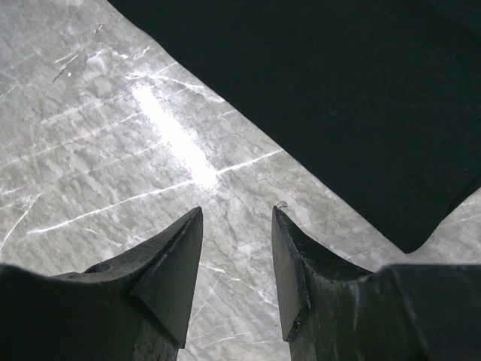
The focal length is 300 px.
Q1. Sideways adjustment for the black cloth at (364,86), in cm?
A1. It's 9 cm right.

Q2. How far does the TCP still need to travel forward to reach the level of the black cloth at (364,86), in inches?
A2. 4 in in the pointing direction.

